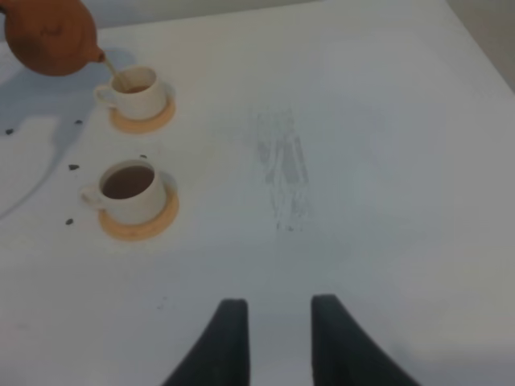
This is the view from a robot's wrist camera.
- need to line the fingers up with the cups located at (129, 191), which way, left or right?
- left
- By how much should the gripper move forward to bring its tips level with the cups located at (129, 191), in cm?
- approx. 29.4 centimeters
